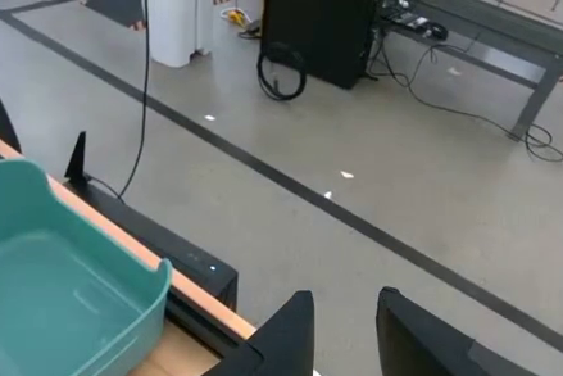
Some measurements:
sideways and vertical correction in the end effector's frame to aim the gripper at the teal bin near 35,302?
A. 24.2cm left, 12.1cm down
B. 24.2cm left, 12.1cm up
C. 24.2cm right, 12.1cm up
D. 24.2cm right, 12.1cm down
A.
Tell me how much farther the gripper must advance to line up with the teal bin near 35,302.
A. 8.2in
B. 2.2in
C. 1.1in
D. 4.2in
A.
